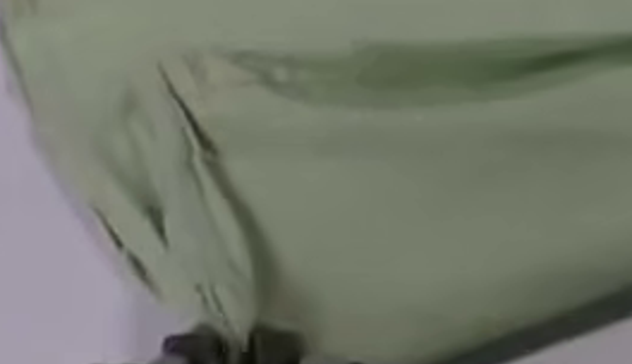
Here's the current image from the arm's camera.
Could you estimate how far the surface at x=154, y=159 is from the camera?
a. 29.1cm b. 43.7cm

a.

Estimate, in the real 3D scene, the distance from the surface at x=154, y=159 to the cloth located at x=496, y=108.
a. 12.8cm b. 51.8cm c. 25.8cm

a.

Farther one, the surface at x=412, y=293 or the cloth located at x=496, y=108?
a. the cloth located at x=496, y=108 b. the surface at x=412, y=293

a.

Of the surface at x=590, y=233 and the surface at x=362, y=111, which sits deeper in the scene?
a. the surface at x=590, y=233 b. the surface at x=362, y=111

b.

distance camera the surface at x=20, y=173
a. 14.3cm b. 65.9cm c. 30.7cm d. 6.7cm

c.

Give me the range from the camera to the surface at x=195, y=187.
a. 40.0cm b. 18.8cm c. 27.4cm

c.

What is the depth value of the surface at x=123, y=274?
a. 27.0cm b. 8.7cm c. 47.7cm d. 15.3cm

a.

